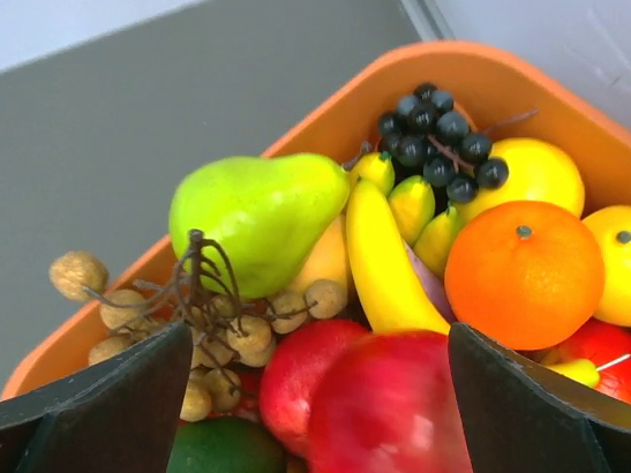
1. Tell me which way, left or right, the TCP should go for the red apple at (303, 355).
Left
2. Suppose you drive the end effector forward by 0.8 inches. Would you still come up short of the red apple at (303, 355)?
Yes
